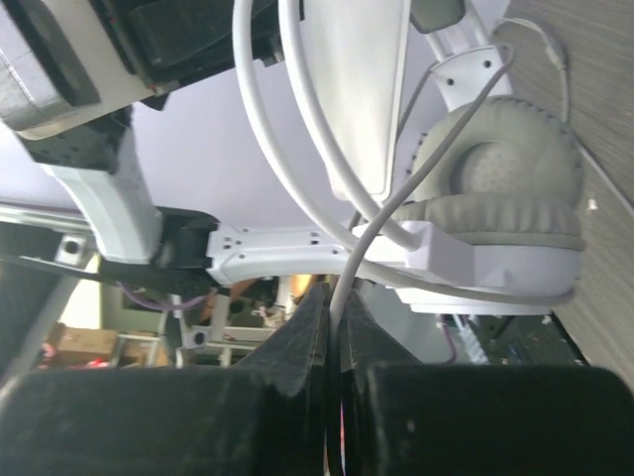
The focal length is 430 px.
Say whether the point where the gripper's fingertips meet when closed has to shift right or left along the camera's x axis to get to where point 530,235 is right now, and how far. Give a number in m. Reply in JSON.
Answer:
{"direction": "right", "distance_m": 0.096}

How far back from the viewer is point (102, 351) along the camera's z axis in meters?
4.02

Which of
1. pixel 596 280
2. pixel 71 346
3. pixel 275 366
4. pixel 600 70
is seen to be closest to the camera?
pixel 275 366

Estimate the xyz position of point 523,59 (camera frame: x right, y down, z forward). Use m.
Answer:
(0.255, -0.219, 0.512)

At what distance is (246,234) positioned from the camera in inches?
20.29

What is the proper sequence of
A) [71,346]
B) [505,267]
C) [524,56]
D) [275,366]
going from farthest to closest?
1. [71,346]
2. [524,56]
3. [505,267]
4. [275,366]

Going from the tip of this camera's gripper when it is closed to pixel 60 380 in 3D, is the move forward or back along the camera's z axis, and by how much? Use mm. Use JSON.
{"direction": "back", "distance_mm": 115}

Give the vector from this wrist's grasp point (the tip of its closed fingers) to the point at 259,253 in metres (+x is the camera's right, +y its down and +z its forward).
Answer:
(-0.072, -0.002, 0.352)

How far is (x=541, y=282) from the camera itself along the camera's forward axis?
0.664ft

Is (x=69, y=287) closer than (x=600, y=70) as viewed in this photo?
No

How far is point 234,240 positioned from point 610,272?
0.39 metres

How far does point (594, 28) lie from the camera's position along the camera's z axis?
408 millimetres

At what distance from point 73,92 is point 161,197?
0.67 meters

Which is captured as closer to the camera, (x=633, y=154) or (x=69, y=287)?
(x=633, y=154)

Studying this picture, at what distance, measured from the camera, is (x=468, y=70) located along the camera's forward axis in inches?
10.48

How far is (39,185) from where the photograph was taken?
76.9 centimetres

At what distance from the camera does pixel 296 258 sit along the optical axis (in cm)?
49.4

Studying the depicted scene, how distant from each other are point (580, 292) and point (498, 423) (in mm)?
414

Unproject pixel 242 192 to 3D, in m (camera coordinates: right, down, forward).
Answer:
(-0.137, -0.084, 0.808)

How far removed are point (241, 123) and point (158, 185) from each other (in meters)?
0.19

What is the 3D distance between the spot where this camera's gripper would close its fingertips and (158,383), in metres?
0.12

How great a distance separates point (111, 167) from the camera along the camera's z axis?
0.35m

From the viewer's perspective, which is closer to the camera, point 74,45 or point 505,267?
point 74,45

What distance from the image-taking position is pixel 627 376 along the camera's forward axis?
0.32m

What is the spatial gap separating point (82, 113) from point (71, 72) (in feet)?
0.05

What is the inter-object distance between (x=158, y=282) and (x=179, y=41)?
0.38 meters

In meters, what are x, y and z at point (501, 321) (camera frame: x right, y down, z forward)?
(0.207, 0.094, 0.465)
